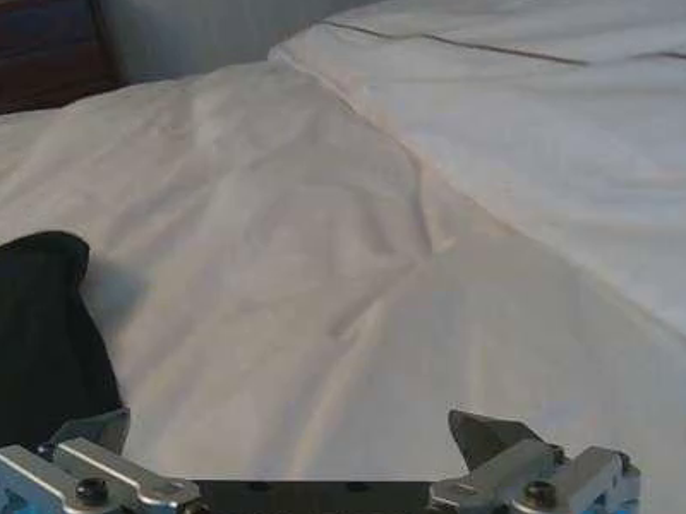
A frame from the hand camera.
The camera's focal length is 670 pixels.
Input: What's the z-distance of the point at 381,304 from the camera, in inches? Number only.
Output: 16.5
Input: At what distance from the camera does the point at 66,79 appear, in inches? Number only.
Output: 108.0
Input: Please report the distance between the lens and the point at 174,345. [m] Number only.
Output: 0.446
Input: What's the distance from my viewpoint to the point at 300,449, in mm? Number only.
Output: 329
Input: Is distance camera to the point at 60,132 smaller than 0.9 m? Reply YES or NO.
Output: NO
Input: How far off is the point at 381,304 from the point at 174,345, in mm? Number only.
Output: 144
